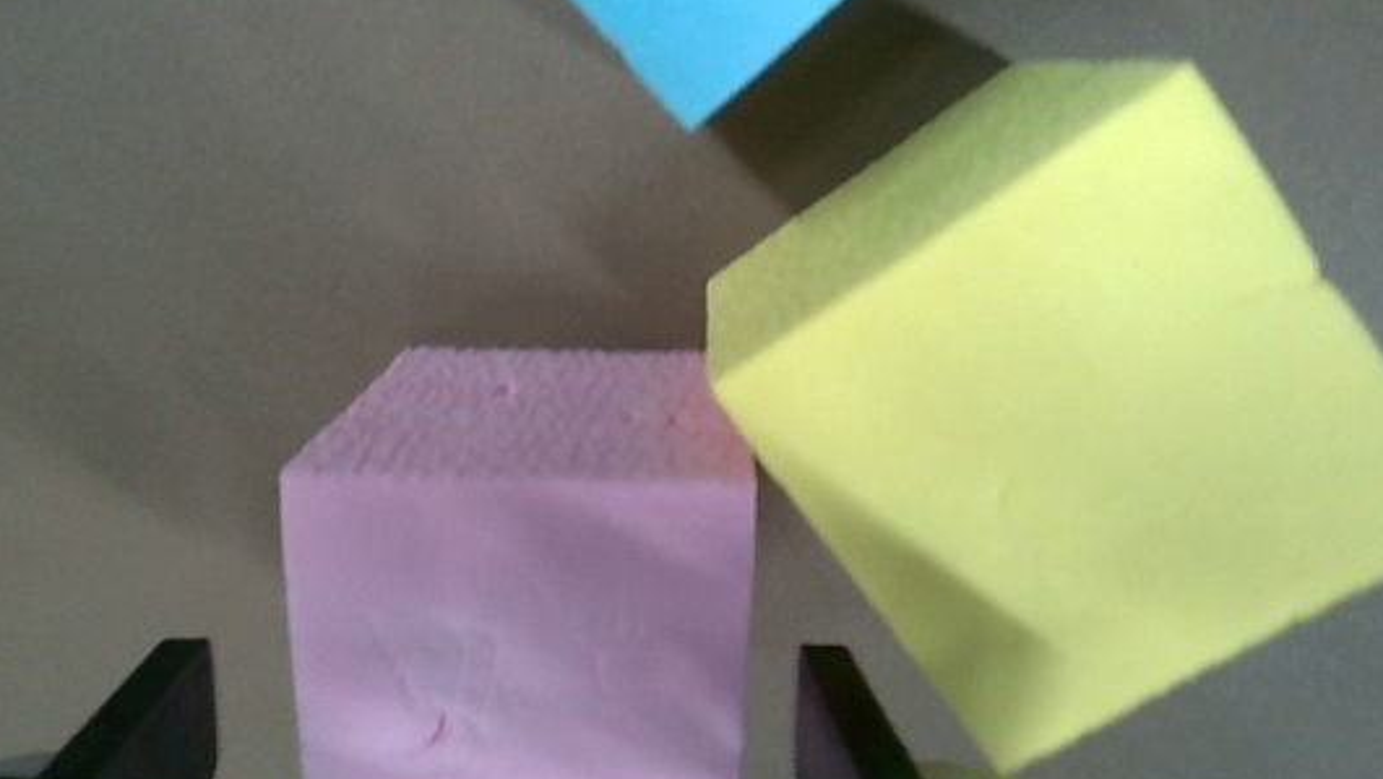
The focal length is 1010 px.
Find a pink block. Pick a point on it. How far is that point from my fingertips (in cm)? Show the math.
Where the fingertips would meet: pixel (504, 703), depth: about 16.4 cm
Pink block: pixel (522, 634), depth: about 12.8 cm
Ahead = object depth - fingertip depth = 12.8 - 16.4 = -3.6 cm
Right of the fingertips: about 0.4 cm
Down from the fingertips: about -2.2 cm
Total distance = sqrt(ahead^2 + right^2 + down^2) = sqrt((-3.6)^2 + 0.4^2 + (-2.2)^2) = 4.2 cm
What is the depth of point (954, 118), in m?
0.151
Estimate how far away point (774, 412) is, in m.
0.114
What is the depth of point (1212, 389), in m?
0.106
